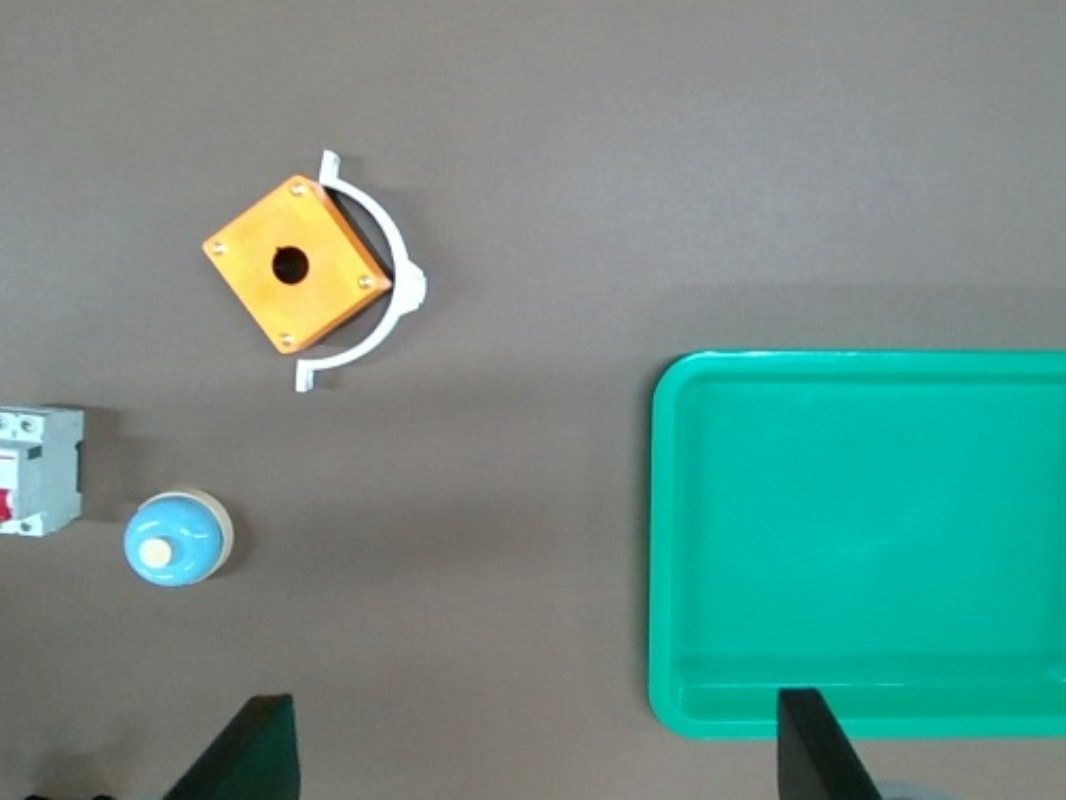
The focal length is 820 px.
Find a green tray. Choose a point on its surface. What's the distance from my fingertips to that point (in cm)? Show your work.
Where the fingertips would meet: at (536, 705), depth ~ 16.4 cm
Green tray: at (908, 532), depth ~ 56.2 cm
Ahead = object depth - fingertip depth = 56.2 - 16.4 = 39.8 cm
Right of the fingertips ~ 23.0 cm
Down from the fingertips ~ 2.6 cm
Total distance = sqrt(ahead**2 + right**2 + down**2) = sqrt(39.8**2 + 23.0**2 + 2.6**2) = 46.0 cm
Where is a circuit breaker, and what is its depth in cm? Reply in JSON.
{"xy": [15, 473], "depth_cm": 48.1}
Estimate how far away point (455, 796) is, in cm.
58.6
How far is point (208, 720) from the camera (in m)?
0.57
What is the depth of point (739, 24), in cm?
51.4
